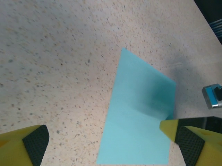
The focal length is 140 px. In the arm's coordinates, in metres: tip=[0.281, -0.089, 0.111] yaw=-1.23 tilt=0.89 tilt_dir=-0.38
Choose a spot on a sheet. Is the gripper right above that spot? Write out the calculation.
Sheet: pixel (139, 118)
Going straight down, the gripper lands at: (63, 118)
Error right in the image: about 0.144 m
Error up in the image: about -0.009 m
Image right, in the arm's axes = (cos(yaw), sin(yaw)) = (cos(-1.23), sin(-1.23)) = (0.334, -0.942)
Image up, in the arm's axes = (-sin(yaw), cos(yaw)) = (0.942, 0.334)
Move = error right * image right + error up * image up = 0.144 * (0.334, -0.942) + (-0.009) * (0.942, 0.334) = (0.040, -0.139) m
New position = tip + move = (0.281, -0.089) + (0.040, -0.139) = (0.321, -0.228) m
Distance to move = sqrt(0.040^2 + (-0.139)^2) = 0.145 m
Lined up (within 0.02 m)? 0.145 >= 0.02, so no
